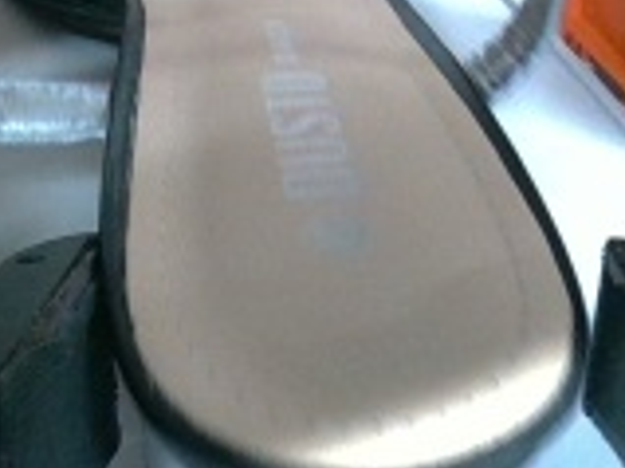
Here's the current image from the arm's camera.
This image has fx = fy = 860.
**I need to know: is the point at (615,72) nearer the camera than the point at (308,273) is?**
Nope.

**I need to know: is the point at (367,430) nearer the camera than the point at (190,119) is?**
Yep.

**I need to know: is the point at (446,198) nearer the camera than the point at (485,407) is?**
Nope.

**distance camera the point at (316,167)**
~10 centimetres.

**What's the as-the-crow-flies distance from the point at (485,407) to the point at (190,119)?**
~5 centimetres.

